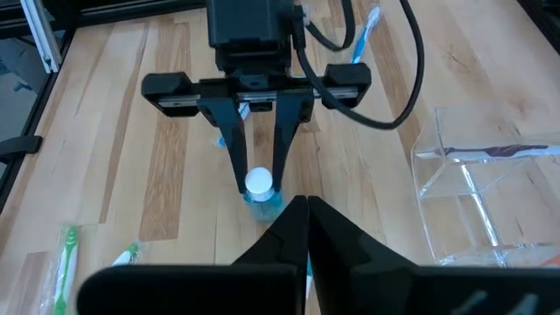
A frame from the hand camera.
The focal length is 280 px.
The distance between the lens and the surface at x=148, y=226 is 13 in.
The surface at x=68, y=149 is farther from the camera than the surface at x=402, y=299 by 14 in.
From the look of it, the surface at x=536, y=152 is 8 in from the camera.
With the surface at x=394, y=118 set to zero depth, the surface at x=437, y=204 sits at -2 in.
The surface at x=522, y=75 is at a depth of 14 in.
